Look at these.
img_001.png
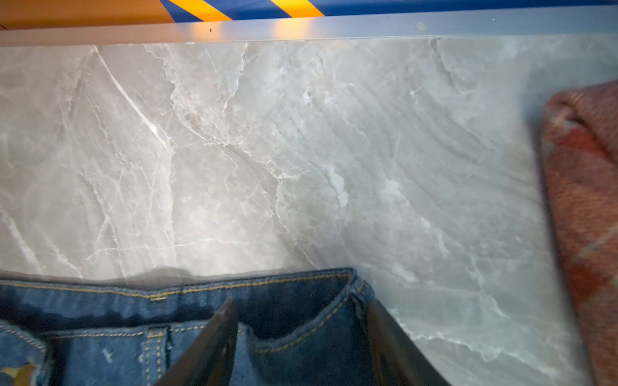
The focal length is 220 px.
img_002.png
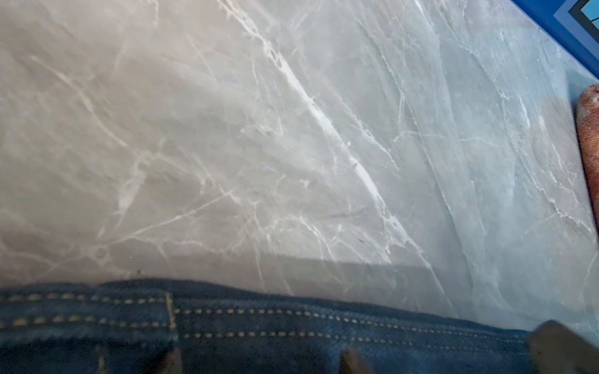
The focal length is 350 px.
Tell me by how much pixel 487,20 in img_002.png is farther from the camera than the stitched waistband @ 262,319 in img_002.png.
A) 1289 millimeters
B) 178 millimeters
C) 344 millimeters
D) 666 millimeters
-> B) 178 millimeters
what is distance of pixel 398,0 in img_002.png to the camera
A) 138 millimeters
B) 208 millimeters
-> B) 208 millimeters
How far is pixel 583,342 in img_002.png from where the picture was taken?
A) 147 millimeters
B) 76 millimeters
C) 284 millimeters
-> A) 147 millimeters
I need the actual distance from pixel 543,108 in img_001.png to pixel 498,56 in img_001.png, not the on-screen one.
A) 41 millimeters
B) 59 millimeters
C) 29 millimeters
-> A) 41 millimeters
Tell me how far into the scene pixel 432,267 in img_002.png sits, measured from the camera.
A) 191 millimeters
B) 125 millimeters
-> A) 191 millimeters
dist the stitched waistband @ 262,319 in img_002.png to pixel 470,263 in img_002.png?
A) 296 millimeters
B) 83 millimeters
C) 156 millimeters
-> C) 156 millimeters
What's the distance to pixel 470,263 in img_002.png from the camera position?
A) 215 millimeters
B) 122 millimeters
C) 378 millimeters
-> A) 215 millimeters
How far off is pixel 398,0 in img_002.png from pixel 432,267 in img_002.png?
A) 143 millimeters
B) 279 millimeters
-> A) 143 millimeters
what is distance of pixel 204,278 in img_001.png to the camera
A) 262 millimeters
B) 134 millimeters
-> B) 134 millimeters
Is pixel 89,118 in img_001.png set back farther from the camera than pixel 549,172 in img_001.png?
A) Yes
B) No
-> A) Yes
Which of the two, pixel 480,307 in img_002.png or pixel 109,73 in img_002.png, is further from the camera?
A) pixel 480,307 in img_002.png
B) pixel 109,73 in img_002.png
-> A) pixel 480,307 in img_002.png
